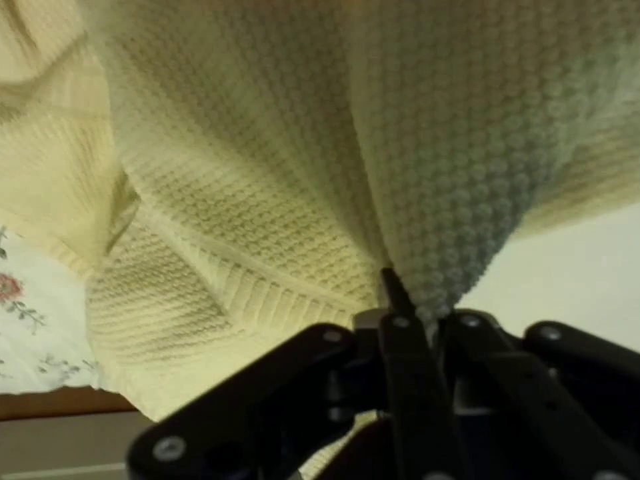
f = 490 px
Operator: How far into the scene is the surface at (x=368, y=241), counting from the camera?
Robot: Approx. 16.4 cm
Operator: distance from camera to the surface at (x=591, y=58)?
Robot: Approx. 14.0 cm
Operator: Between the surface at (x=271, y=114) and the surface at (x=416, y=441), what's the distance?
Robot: Approx. 12.6 cm
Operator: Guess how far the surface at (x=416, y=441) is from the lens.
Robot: Approx. 7.7 cm
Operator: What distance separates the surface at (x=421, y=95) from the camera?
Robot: Approx. 14.7 cm
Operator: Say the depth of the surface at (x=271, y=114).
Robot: Approx. 17.2 cm
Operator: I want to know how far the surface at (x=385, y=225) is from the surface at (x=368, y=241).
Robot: Approx. 1.5 cm
